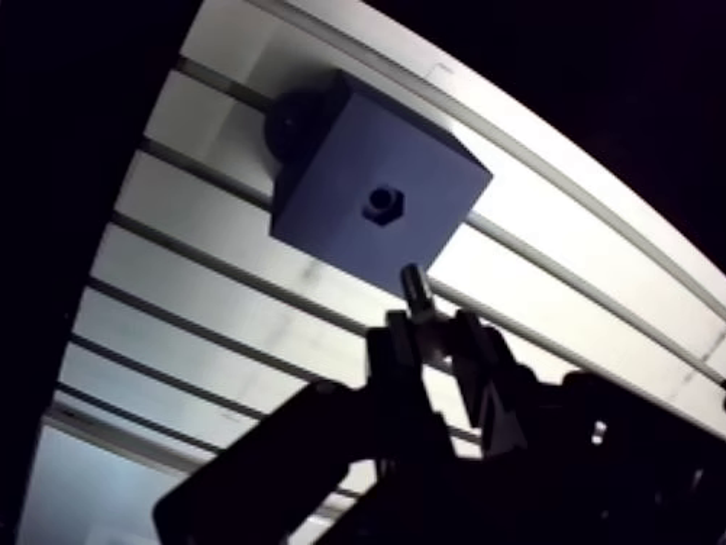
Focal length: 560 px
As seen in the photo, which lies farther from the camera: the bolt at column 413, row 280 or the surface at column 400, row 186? the surface at column 400, row 186
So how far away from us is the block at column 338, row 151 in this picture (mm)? ~231 millimeters
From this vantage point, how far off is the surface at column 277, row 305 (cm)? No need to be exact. ~35 centimeters
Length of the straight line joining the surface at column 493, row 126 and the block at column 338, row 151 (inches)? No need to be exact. ~5 inches
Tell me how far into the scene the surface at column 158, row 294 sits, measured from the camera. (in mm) ~333 millimeters
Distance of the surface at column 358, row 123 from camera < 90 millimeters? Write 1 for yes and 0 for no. 0
